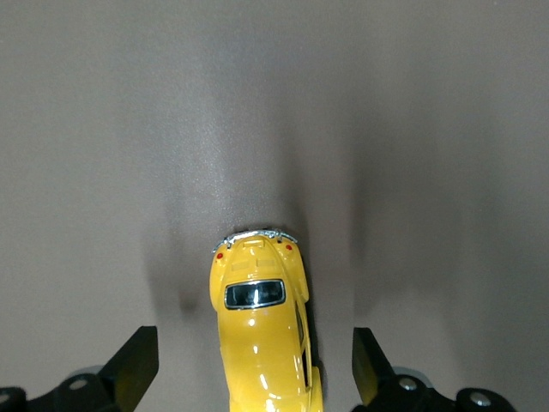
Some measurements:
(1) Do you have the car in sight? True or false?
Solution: True.
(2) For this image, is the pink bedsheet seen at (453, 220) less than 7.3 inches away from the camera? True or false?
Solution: I can't see the pink bedsheet here.
